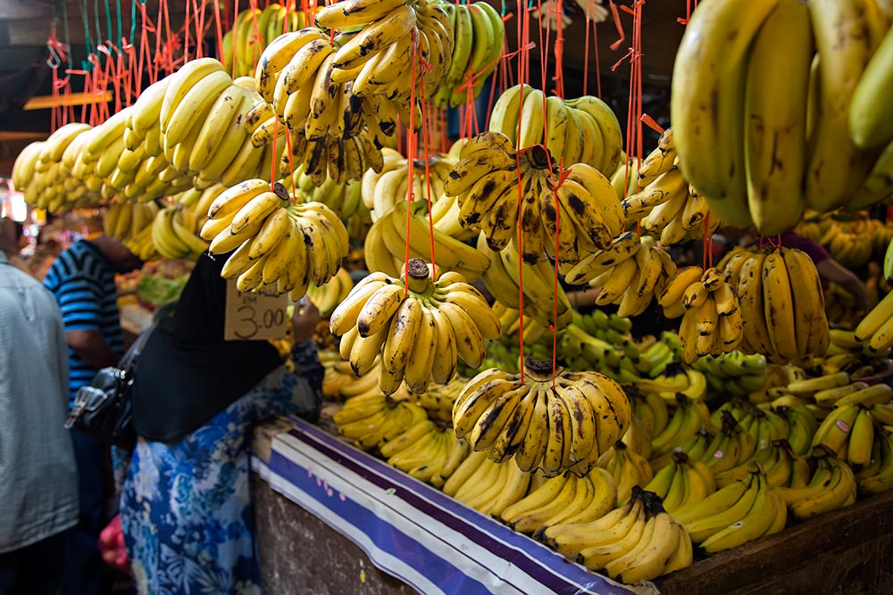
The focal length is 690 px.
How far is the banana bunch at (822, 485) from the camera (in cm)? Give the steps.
Opposite edges: (780, 493), (851, 469)
Physical size ≈ 20.2 cm
Size in pixels = √((851 − 780)² + (493 − 469)²) = 75 px
Distance from the camera = focal length × physical size / size in pixels = 690 × 20.2 / 75 = 185.8 cm
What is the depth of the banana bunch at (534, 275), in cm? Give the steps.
Opposite edges: (479, 235), (570, 319)
Physical size ≈ 29.0 cm
Size in pixels = √((570 − 479)² + (319 − 235)²) = 124 px
Distance from the camera = focal length × physical size / size in pixels = 690 × 29.0 / 124 = 161.4 cm
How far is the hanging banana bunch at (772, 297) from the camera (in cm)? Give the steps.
Opposite edges: (758, 246), (797, 362)
Physical size ≈ 26.0 cm
Size in pixels = √((797 − 758)² + (362 − 246)²) = 122 px
Distance from the camera = focal length × physical size / size in pixels = 690 × 26.0 / 122 = 147.0 cm
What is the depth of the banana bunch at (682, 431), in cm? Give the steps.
Opposite edges: (694, 399), (657, 470)
Physical size ≈ 26.6 cm
Size in pixels = √((694 − 657)² + (470 − 399)²) = 80 px
Distance from the camera = focal length × physical size / size in pixels = 690 × 26.6 / 80 = 229.4 cm
